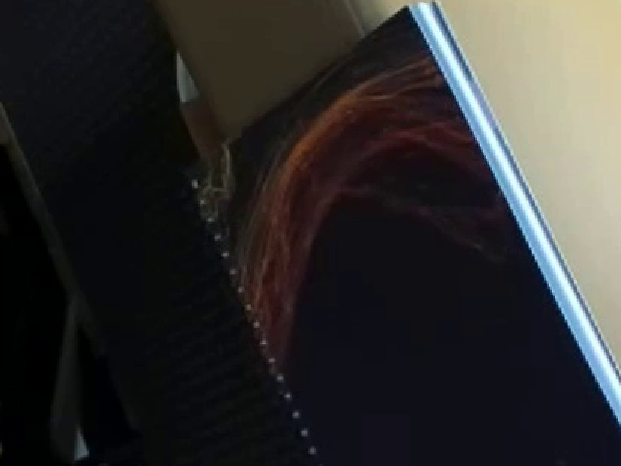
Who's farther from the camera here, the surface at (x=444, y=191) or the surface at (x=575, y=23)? the surface at (x=575, y=23)
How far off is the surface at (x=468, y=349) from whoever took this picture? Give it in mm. 409 mm
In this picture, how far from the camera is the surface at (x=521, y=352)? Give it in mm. 394 mm
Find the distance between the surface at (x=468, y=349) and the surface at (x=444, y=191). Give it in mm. 59 mm
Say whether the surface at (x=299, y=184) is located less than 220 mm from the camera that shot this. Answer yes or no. no
